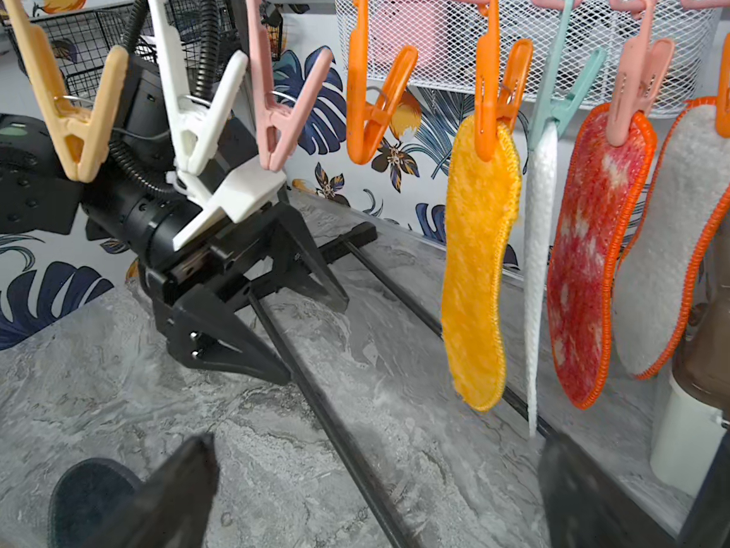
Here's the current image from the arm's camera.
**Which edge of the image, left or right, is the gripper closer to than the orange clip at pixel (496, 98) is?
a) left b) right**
a) left

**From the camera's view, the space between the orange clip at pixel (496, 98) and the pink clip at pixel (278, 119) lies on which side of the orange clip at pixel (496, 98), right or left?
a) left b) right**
a) left

